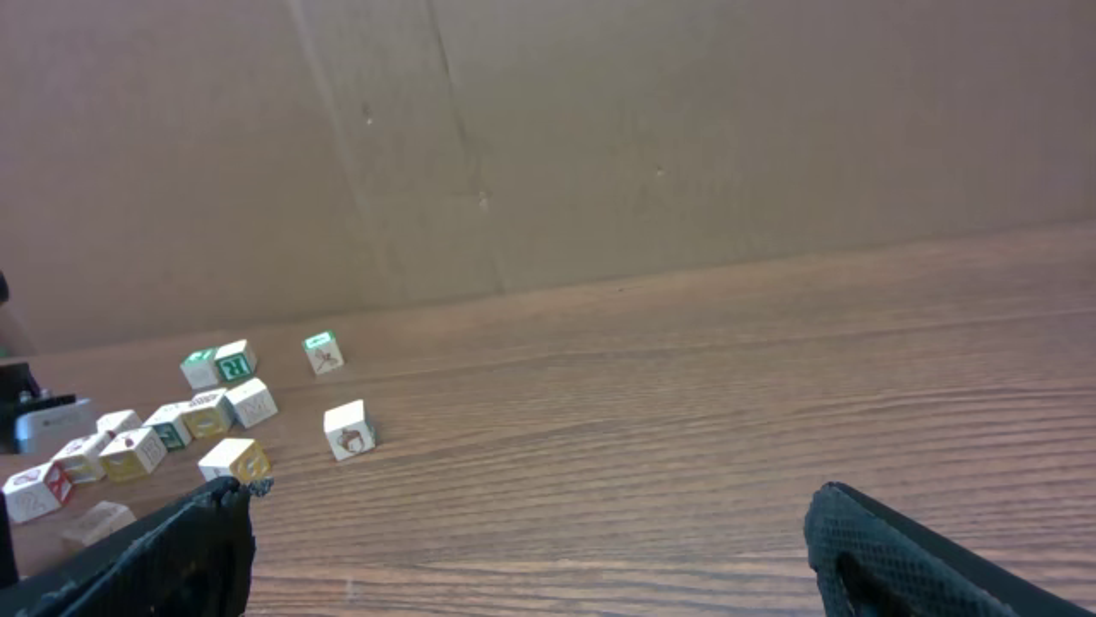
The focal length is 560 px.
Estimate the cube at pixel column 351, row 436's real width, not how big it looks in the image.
About 33 millimeters.
